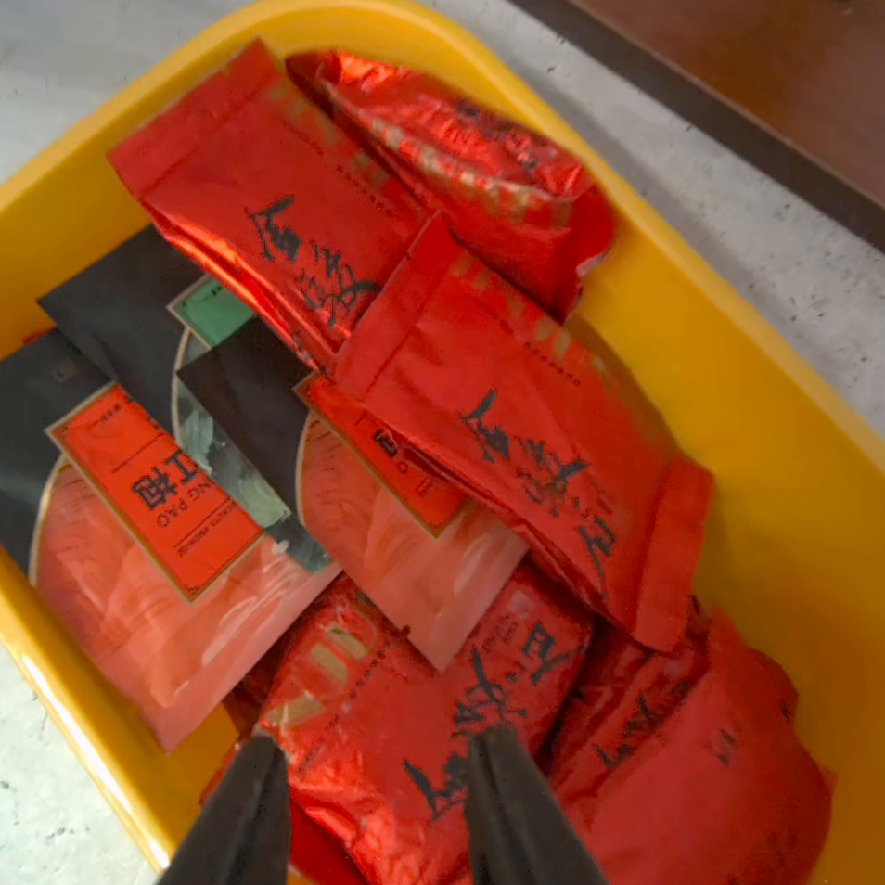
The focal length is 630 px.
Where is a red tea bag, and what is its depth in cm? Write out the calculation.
Pixel: (269, 197)
Endpoints: (176, 104), (372, 297)
Size in pixels = √((372 - 176)² + (297 - 104)²) = 275 px
True size ≈ 6.4 cm
Distance = focal length · true size / size in pixels = 630 · 6.4 / 275 = 14.7 cm
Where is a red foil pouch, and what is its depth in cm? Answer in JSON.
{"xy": [517, 193], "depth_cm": 14.6}
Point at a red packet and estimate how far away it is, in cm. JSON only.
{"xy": [368, 718], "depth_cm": 13.7}
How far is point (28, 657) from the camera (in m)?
0.125
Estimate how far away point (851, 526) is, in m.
0.150
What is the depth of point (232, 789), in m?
0.081
